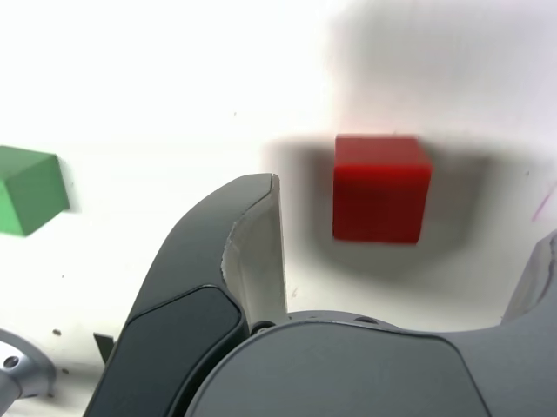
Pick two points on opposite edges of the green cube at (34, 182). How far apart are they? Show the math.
Physical span ≈ 5.0 cm
Endpoints: (34, 151), (34, 230)
Span in pixels = 230 - 151 = 79 px
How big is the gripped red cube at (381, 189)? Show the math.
Physical span ≈ 5.3 cm
Endpoints: (379, 241), (384, 135)
Span in pixels = sqrt((384 - 379)^2 + (241 - 135)^2) = 106 px
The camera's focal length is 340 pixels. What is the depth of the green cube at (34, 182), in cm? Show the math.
Distance from the camera = focal length * physical span / span in pixels = 340 * 5.0 / 79 = 21.5 cm
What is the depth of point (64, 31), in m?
0.174
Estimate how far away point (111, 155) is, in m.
0.209
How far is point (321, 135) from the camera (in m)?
0.179
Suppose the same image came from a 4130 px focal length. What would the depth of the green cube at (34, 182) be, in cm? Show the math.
Distance from the camera = focal length * physical span / span in pixels = 4130 * 5.0 / 79 = 261.4 cm
